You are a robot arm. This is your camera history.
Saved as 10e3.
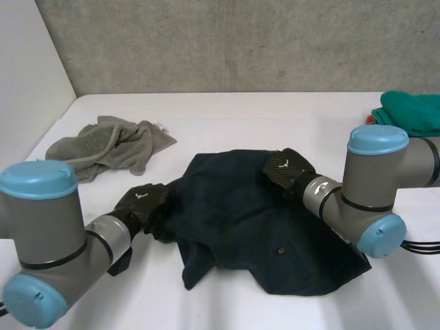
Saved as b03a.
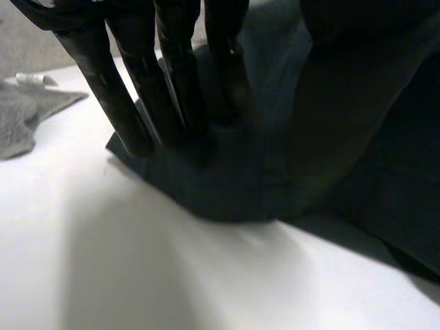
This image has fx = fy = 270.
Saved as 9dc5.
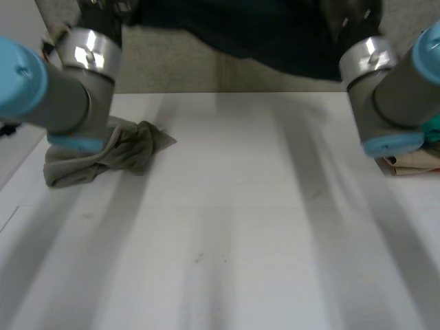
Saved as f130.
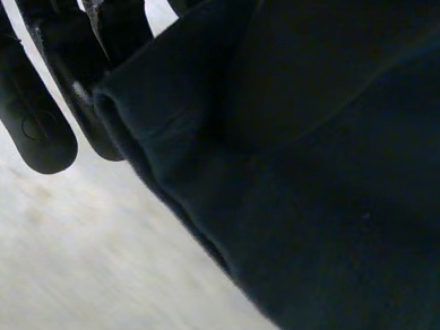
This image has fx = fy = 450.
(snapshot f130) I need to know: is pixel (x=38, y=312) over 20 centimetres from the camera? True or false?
true
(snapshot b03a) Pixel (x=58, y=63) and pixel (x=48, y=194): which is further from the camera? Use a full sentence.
Looking at pixel (x=58, y=63) and pixel (x=48, y=194), the one further back is pixel (x=58, y=63).
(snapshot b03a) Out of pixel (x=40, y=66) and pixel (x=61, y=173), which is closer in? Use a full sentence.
The nearer to the camera, of pixel (x=40, y=66) and pixel (x=61, y=173), is pixel (x=61, y=173).
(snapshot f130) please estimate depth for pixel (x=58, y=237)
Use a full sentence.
Pixel (x=58, y=237) sits 57.9 centimetres from the camera.
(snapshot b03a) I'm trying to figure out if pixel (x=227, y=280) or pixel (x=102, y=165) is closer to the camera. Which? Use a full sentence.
Comparing pixel (x=227, y=280) with pixel (x=102, y=165), the nearer to the camera is pixel (x=227, y=280).
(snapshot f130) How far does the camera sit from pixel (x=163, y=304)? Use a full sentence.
The range from the camera to pixel (x=163, y=304) is 52.8 centimetres.
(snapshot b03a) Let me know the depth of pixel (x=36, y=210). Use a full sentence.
Pixel (x=36, y=210) appears at a camera distance of 18.5 centimetres.
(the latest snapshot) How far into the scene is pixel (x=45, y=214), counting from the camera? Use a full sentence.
The range from the camera to pixel (x=45, y=214) is 59.8 centimetres.
